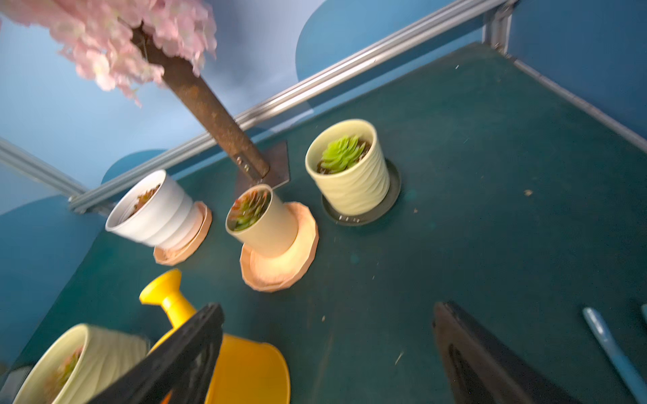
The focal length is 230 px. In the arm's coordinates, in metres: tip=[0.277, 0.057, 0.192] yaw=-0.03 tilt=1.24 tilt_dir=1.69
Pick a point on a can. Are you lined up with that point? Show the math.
Can: pixel (245, 371)
Where the gripper would land if lowered vertically: (401, 382)
Offset right in the image ≈ -0.131 m
Offset up in the image ≈ 0.005 m
Image right, in the arm's axes = (cos(yaw), sin(yaw)) = (cos(-0.03), sin(-0.03)) = (1.000, -0.030)
Image up, in the arm's axes = (-sin(yaw), cos(yaw)) = (0.030, 1.000)
Move = offset right × image right + offset up × image up = -0.131 × (1.000, -0.030) + 0.005 × (0.030, 1.000) = (-0.131, 0.009) m
Target = tip + move = (0.277, 0.057) + (-0.131, 0.009) = (0.146, 0.066) m
Length of the move = √((-0.131)² + 0.009²) = 0.131 m
Lined up (within 0.02 m)? 0.131 ≥ 0.02, so no
